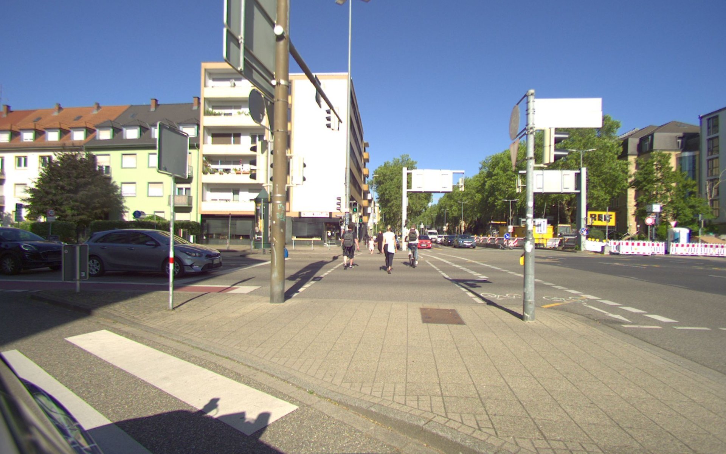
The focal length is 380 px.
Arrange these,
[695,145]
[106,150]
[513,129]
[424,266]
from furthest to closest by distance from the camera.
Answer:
[695,145], [106,150], [424,266], [513,129]

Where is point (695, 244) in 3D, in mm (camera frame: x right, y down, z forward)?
(27707, 1501, 30950)

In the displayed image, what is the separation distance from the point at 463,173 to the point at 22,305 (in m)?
31.1

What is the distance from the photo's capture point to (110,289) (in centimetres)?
906

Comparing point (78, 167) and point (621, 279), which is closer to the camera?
point (621, 279)

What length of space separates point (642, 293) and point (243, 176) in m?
34.6

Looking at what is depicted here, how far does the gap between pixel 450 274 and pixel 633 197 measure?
6232cm

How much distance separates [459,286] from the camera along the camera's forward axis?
9852 mm

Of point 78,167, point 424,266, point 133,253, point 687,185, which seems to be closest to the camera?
point 133,253

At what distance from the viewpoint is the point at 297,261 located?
18403mm

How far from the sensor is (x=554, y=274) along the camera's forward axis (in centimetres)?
1273

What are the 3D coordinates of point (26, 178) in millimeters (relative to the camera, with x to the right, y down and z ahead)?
(-36719, -5086, 41899)

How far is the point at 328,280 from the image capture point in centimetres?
1086

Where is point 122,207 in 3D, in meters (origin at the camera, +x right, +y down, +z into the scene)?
(-24.94, -1.93, 40.04)

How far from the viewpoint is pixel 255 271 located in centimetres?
1332

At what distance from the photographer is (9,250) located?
1201 cm

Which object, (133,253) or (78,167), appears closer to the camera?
(133,253)

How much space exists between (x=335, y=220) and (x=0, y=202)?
123ft

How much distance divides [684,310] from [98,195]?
43822mm

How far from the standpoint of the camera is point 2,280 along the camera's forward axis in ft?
35.4

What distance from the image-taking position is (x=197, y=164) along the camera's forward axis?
38.7 meters

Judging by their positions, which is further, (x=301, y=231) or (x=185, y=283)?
(x=301, y=231)

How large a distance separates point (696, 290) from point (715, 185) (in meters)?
58.4
